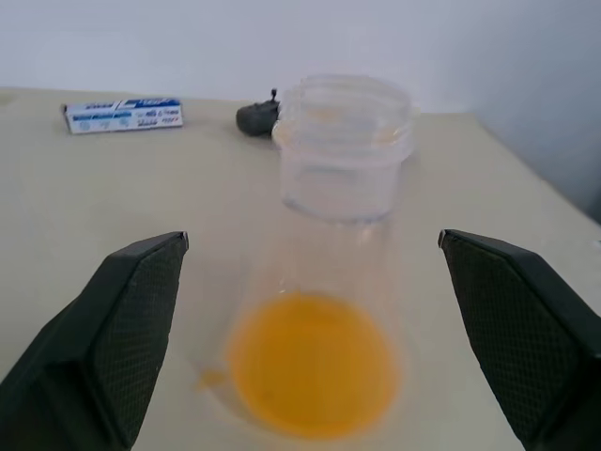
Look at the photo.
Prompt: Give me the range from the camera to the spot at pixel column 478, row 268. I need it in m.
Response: 0.082 m.

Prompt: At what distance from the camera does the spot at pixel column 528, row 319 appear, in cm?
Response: 6.5 cm.

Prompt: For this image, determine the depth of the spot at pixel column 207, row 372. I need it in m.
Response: 0.210 m.

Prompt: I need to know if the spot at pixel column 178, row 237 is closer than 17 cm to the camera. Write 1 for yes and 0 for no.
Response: 1

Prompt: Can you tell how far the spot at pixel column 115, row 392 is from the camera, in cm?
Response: 6.2 cm.

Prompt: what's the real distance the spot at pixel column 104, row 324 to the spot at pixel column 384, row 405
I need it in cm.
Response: 17.7 cm.

